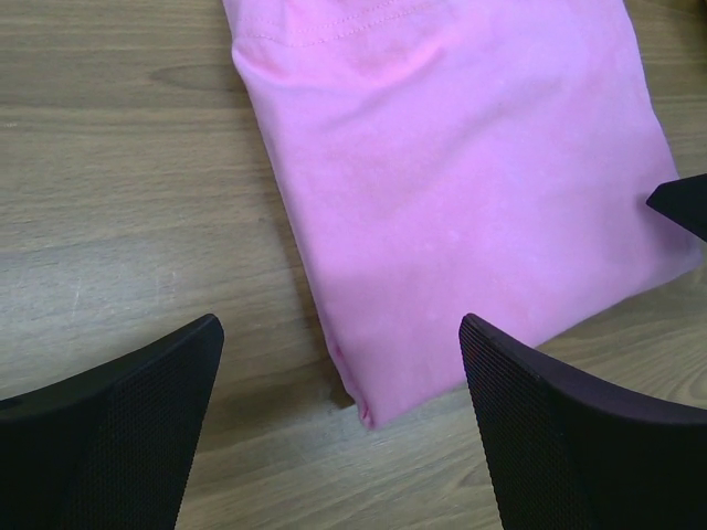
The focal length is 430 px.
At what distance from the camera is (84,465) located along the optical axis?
0.249 ft

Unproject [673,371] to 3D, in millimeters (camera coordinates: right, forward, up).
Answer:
(203, 274, -65)

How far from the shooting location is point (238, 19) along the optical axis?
18.8cm

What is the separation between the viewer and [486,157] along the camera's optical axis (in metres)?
0.22

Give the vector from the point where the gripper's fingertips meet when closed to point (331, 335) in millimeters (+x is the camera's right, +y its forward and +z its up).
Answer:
(-4, 34, -9)

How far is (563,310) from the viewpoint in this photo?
220mm

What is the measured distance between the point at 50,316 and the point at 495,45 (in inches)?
9.68

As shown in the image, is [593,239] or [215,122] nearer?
[215,122]

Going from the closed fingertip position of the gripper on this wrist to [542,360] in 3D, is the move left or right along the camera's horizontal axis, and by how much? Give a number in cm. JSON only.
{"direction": "right", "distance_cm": 5.0}

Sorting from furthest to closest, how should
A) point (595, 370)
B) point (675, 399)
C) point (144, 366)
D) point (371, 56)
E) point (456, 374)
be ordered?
point (675, 399), point (595, 370), point (371, 56), point (456, 374), point (144, 366)

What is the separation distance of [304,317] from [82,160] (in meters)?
0.11

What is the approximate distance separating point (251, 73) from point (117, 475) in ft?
0.53

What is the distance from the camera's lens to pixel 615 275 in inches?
9.14

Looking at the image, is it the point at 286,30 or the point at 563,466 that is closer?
the point at 563,466

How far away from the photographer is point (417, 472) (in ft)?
0.69

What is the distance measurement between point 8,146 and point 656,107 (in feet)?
1.21

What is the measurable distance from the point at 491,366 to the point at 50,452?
0.325 ft

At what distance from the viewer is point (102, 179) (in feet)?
0.57

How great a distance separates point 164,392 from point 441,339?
4.88 inches

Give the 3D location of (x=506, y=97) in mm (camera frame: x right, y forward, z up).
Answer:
(79, 227, 91)

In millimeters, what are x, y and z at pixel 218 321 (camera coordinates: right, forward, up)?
(-47, 147, -18)

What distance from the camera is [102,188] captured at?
0.571 feet

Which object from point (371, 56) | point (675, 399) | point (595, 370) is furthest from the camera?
point (675, 399)

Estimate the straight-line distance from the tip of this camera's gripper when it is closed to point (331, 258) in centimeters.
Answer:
4.3

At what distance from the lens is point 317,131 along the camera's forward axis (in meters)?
0.19

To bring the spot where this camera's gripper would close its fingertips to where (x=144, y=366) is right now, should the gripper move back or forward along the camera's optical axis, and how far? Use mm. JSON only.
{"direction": "back", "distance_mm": 51}

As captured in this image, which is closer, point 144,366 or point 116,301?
point 144,366
